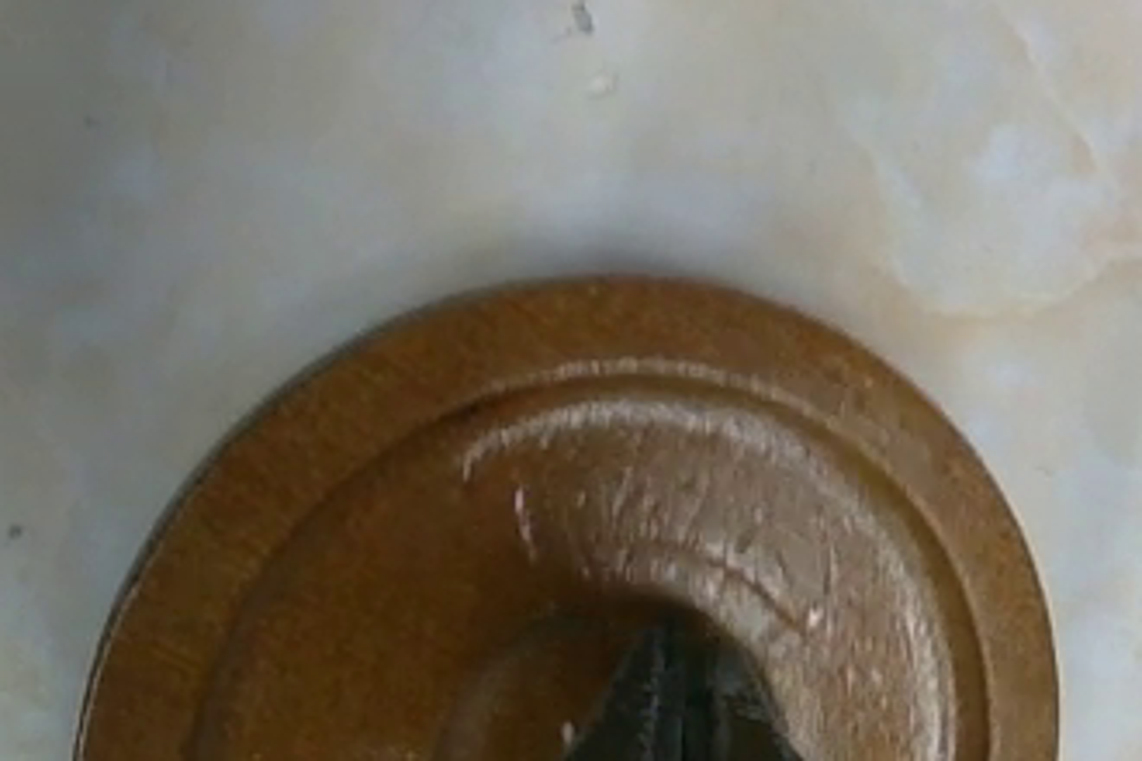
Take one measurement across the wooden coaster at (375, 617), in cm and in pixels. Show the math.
True size ~ 10.2 cm
Opposite edges: (134, 581), (1044, 605)
Size in pixels = sqrt((1044 - 134)**2 + (605 - 581)**2) = 910 px
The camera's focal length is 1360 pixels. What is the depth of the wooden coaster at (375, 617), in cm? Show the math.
Depth = focal length * true size / size in pixels = 1360 * 10.2 / 910 = 15.2 cm
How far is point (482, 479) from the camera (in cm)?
14.3
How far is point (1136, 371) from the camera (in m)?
0.17
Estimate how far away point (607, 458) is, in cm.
14.6
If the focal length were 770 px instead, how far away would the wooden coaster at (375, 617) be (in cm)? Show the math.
Depth = focal length * true size / size in pixels = 770 * 10.2 / 910 = 8.6 cm
